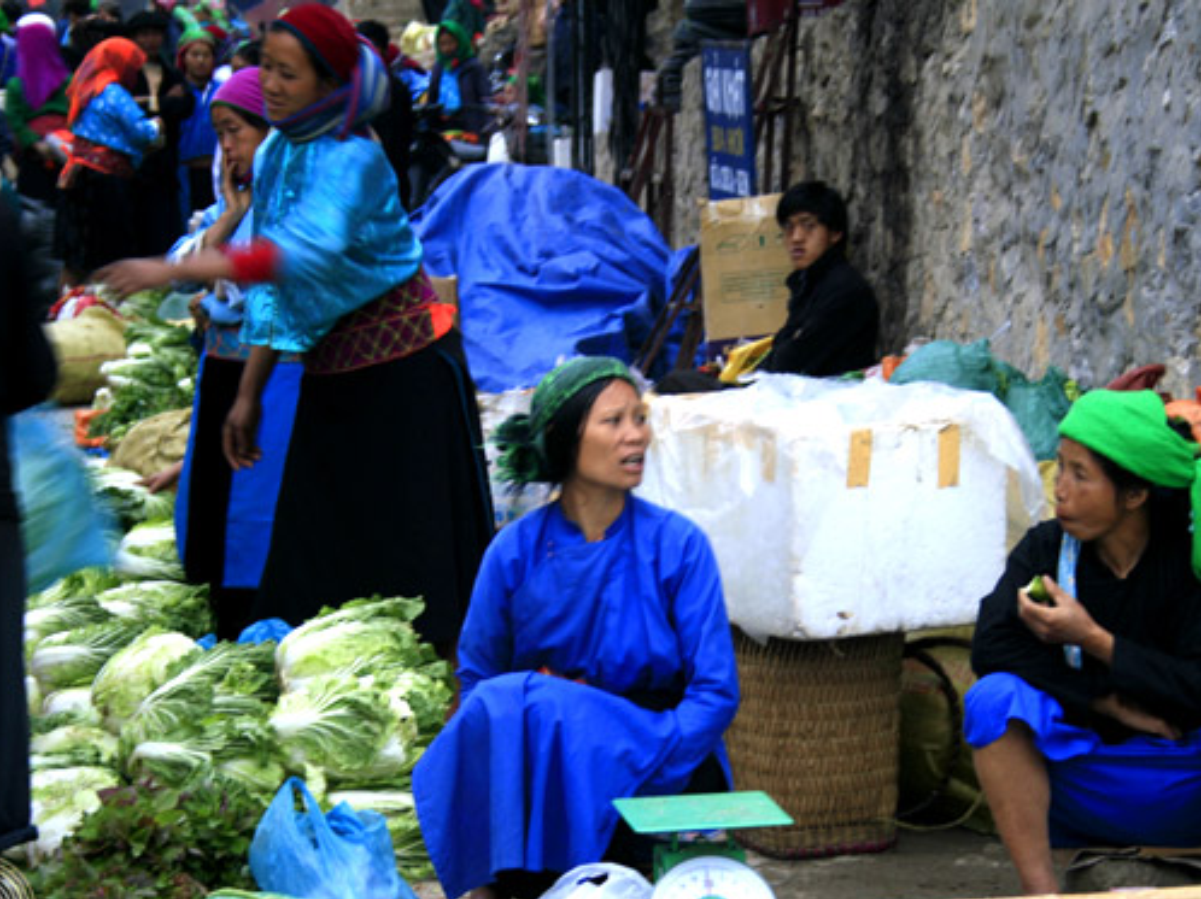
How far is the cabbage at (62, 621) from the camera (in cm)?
552.3
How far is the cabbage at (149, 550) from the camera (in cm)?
628.9
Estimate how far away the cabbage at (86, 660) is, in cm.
519.5
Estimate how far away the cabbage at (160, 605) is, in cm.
576.6
